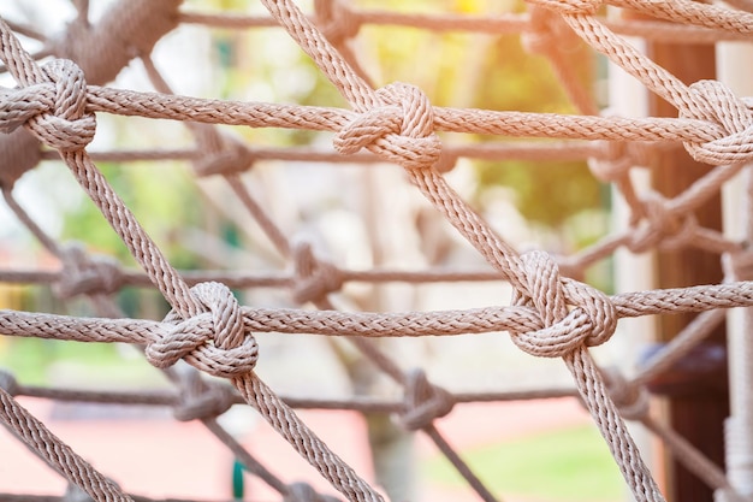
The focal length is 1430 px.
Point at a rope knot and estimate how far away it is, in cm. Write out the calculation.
Location: (208, 336)
Opposite edges: (146, 348), (249, 332)
Span in the image = √((249 − 146)² + (348 − 332)²) = 104 px
Actual span ≈ 6.0 cm
Distance = focal length × actual span ÷ span in the image = 1430 × 6.0 ÷ 104 = 82.5 cm
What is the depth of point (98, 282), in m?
0.983
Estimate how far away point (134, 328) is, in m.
0.826
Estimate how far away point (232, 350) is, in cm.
82.2
